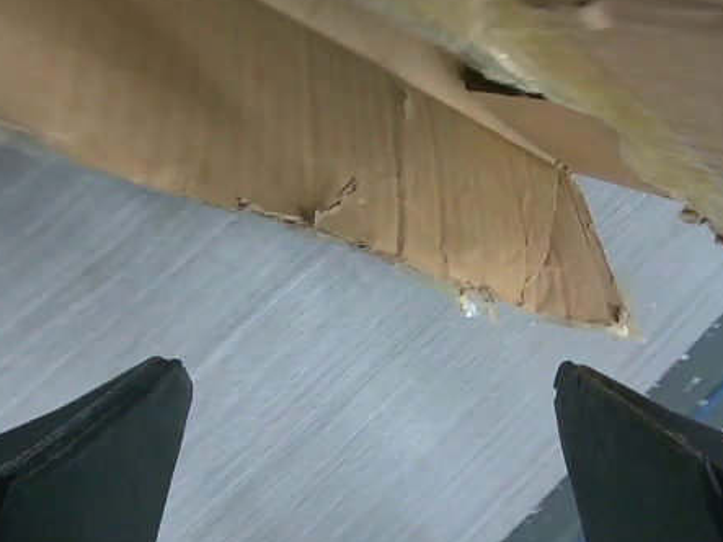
distance point (193, 461) to point (346, 250) (inches) ... 4
point (642, 505) → point (13, 28) length (inches) ... 6
point (642, 505) or point (346, 250) in front ... point (642, 505)
distance camera to point (13, 28) (inches) ... 6
more distant: point (46, 536) or point (193, 461) ... point (193, 461)
point (501, 28) depth estimate (inches) ... 5
real distance point (474, 146) to point (501, 28) (inches) ... 4
